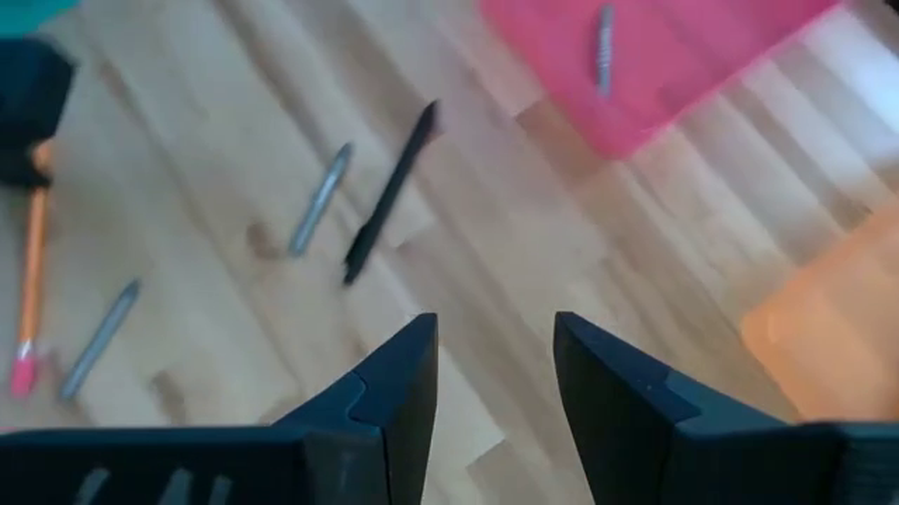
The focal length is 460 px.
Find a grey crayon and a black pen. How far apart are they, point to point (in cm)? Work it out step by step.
Grey crayon: at (301, 239), depth ≈ 31.6 cm
Black pen: at (367, 237), depth ≈ 31.3 cm
Difference in the image plane ≈ 4.7 cm
Depth difference = 31.6 − 31.3 = 0.3 cm
Distance = √(difference in the image plane² + depth difference²) = √(4.7² + 0.3²) = 4.7 cm
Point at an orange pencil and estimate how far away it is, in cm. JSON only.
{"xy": [33, 278], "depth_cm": 31.9}
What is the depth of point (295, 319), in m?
0.309
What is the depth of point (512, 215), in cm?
31.8
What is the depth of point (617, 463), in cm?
7.5
